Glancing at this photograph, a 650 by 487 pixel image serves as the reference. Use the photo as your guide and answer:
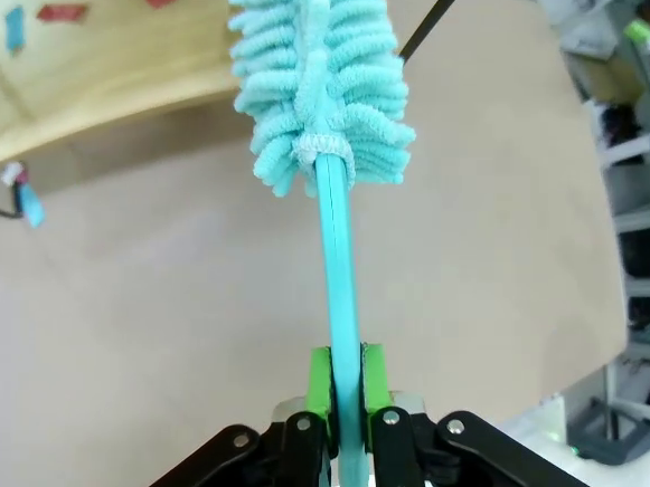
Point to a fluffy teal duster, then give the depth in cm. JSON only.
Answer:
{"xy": [317, 80], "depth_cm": 12.5}

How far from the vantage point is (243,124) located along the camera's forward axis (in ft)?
1.431

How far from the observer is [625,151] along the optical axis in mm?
1490

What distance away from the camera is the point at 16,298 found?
1.204 ft

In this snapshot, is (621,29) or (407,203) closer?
(407,203)

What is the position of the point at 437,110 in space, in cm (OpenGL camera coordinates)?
(14.4, 17.2, -48.6)

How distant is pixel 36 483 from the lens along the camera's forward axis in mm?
344

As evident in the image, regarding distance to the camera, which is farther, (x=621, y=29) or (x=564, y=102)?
(x=621, y=29)

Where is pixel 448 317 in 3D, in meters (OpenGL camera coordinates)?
(0.148, -0.088, -0.466)

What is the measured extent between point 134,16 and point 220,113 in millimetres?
177

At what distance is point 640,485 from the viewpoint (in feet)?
1.000

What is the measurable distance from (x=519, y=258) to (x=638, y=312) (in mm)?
1580

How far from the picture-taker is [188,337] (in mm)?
405

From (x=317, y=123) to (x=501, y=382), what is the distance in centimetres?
47.4

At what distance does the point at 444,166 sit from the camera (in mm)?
480

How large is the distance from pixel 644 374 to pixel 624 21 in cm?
214.0

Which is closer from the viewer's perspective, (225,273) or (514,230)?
(225,273)

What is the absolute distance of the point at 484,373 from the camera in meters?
0.471
